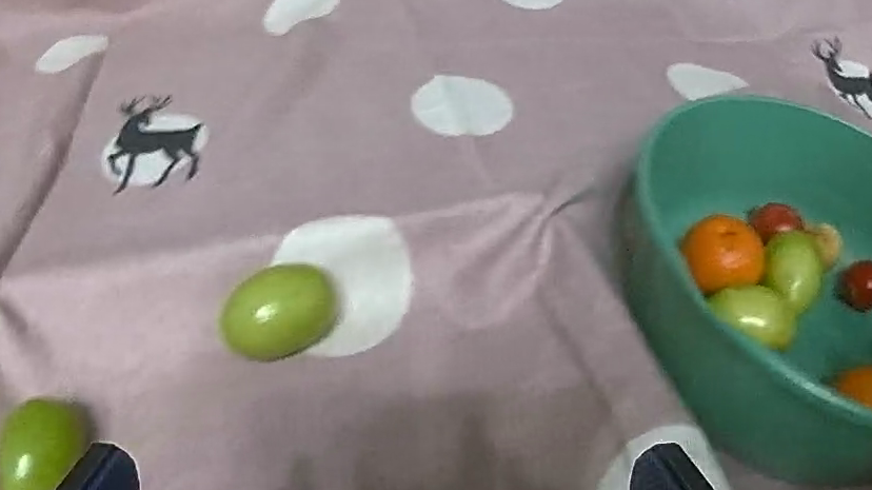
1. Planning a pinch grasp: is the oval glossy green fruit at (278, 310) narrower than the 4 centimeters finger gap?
no
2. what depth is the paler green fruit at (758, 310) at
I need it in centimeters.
approx. 25.5 centimeters
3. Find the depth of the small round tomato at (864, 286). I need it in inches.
approx. 11.1 inches
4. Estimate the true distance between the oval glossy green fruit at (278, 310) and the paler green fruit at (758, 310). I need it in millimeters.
approx. 210 millimeters
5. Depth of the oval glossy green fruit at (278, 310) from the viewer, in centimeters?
approx. 26.3 centimeters
